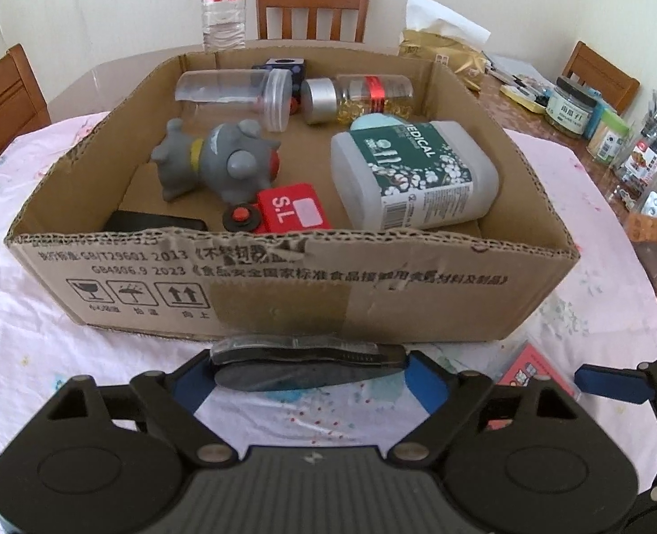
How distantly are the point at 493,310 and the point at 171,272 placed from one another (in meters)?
0.135

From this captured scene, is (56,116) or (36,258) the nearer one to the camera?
(36,258)

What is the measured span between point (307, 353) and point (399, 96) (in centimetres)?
23.1

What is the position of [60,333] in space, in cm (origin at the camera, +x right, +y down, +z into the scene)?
(-16.0, 3.9, 14.9)

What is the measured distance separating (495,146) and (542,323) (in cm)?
11.6

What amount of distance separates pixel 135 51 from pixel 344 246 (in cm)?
142.0

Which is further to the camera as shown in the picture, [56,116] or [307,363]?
[56,116]

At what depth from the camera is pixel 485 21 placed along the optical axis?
3.046 feet

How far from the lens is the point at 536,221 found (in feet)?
0.465

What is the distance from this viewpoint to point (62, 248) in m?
0.097

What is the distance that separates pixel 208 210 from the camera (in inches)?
7.62

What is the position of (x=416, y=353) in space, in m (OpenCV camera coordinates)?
(0.038, 0.037, 0.136)

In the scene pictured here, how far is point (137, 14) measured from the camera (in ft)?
2.702

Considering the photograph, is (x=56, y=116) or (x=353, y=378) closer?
(x=353, y=378)

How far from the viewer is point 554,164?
0.310m

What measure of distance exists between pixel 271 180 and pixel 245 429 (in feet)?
0.451

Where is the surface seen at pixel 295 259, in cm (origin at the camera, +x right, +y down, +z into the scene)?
(-1.0, -0.2, 10.6)

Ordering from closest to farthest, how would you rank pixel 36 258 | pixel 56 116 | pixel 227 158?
pixel 36 258
pixel 227 158
pixel 56 116

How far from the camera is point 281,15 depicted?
900mm

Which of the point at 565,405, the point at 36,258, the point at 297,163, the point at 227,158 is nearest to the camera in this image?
the point at 565,405

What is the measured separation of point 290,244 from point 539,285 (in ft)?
0.344

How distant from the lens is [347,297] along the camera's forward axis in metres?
0.125

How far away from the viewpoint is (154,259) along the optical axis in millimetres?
105
